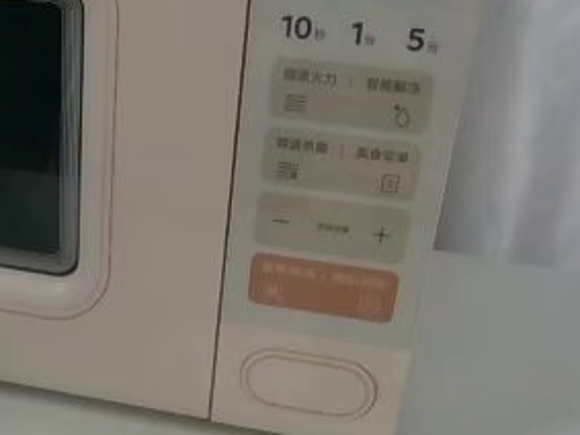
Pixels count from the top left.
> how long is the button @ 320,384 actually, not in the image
Roughly 5.7 cm.
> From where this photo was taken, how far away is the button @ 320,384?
Roughly 34.2 cm.
